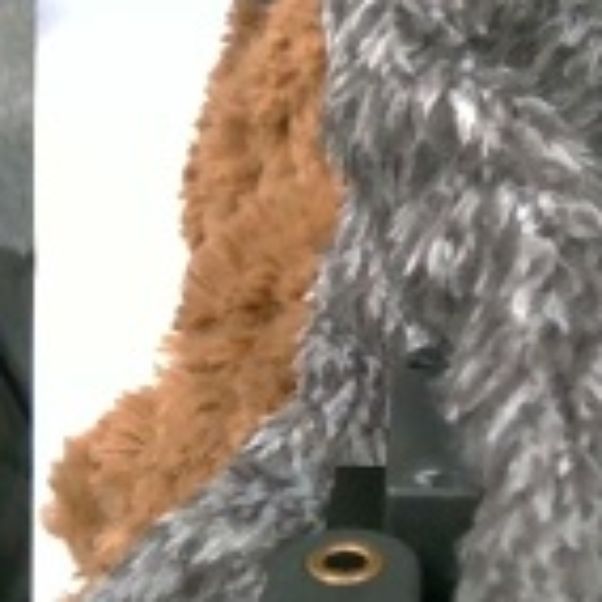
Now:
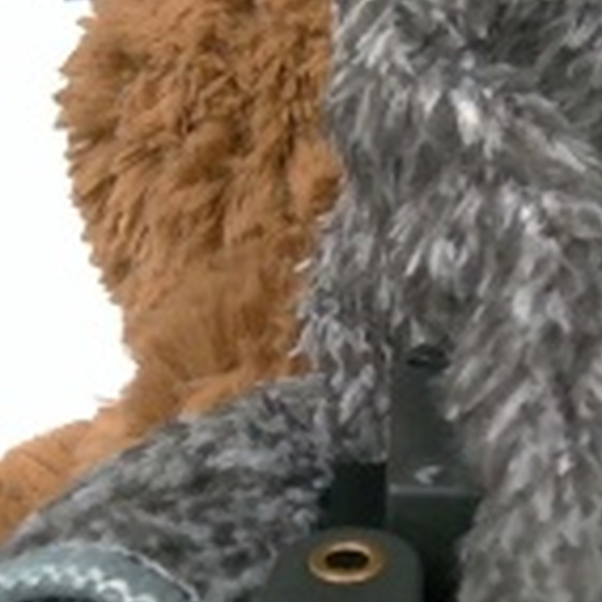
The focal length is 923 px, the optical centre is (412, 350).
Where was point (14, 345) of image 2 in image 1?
[83, 332]
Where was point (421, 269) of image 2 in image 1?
moved
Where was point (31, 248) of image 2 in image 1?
[94, 251]
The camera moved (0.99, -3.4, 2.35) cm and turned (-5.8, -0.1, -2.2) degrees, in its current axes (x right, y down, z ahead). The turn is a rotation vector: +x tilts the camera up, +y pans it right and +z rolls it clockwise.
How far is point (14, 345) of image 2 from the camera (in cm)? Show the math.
Match in image 1: (83, 332)
Lens distortion: small
Without the rotation = (83, 332) rotated by (5.8, 0.1, 2.2) degrees = (85, 225)
Parallax in y = 225 − 345 = -120 px
Pixels from centre = 225 − 350 = -125 px
Depth = (focal length × move down − pixels from centre × move ahead) ÷ parallax = (923 × (-3.4) − (-125) × 2.35) ÷ (-120) = (-3138.2 − (-293.75)) ÷ (-120) = -2844.45 ÷ (-120) = 23.7 cm
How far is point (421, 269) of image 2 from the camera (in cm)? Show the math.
Match in image 1: it moved, so can't triangulate
Depth ≈ 9.1 cm
